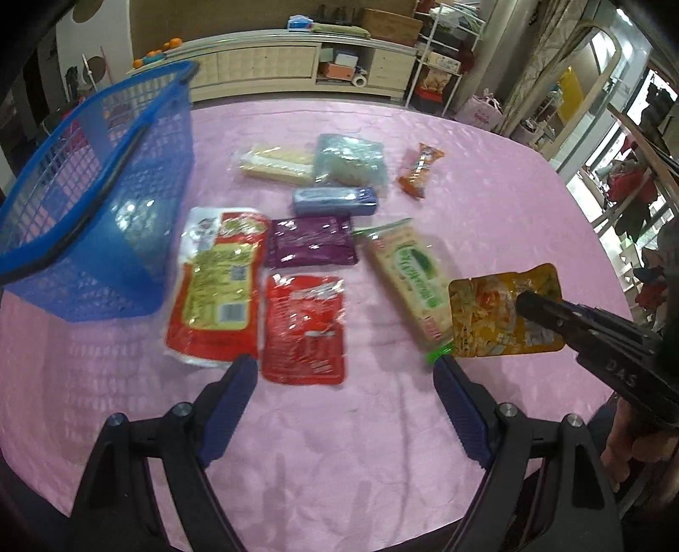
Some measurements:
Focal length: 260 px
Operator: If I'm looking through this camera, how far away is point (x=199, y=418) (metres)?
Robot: 0.062 metres.
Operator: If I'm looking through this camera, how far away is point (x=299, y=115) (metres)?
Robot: 0.329 metres.
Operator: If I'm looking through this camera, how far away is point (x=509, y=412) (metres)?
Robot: 0.062 metres.
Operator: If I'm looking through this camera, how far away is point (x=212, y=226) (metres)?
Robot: 0.204 metres.
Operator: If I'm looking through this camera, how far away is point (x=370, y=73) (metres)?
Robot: 1.152 metres.
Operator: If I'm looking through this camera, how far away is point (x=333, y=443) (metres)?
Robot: 0.152 metres.
